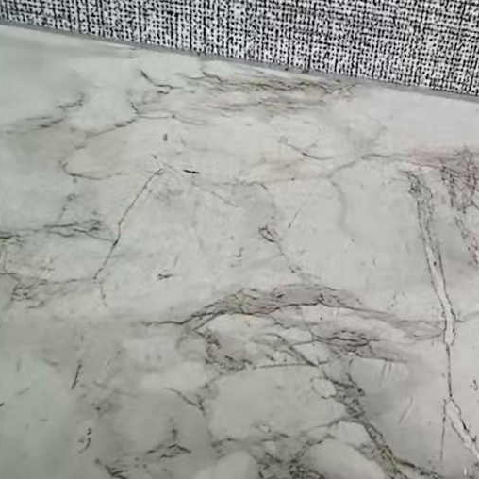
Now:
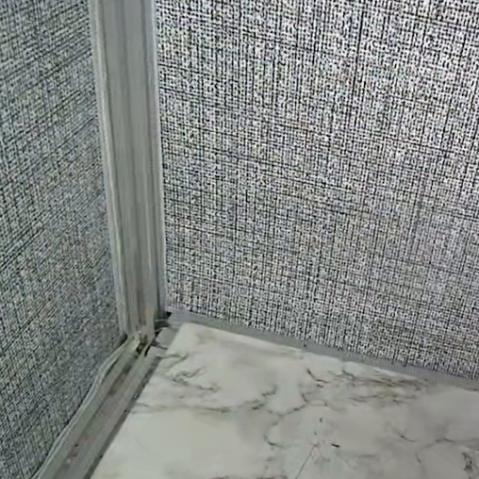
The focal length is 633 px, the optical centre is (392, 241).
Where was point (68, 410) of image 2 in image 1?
out of view
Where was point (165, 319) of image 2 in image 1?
out of view
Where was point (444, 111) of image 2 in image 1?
out of view
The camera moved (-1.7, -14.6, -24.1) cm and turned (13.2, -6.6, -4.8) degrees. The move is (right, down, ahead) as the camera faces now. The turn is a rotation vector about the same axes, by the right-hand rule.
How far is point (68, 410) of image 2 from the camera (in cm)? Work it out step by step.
Match in image 1: out of view, so can't triangulate
Depth ≈ 64.1 cm
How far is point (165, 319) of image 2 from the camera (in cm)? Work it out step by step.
Match in image 1: out of view, so can't triangulate
Depth ≈ 73.6 cm
